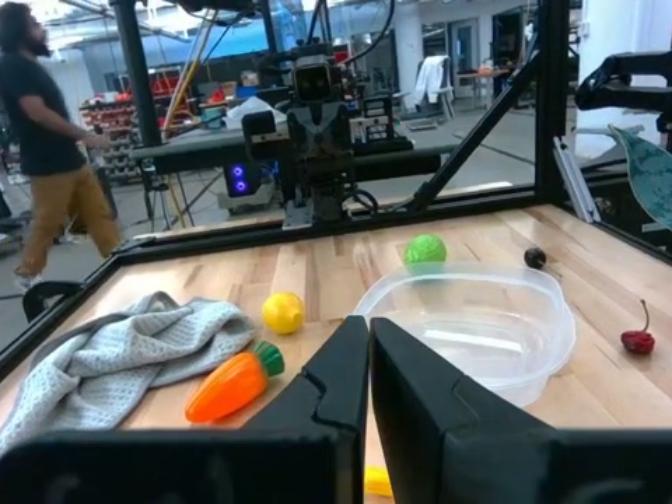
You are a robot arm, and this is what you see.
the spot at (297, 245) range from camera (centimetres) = 70.9
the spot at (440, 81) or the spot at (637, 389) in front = spot at (637, 389)
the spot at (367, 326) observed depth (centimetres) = 9.8
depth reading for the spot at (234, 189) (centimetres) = 306.5
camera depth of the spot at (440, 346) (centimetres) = 40.4
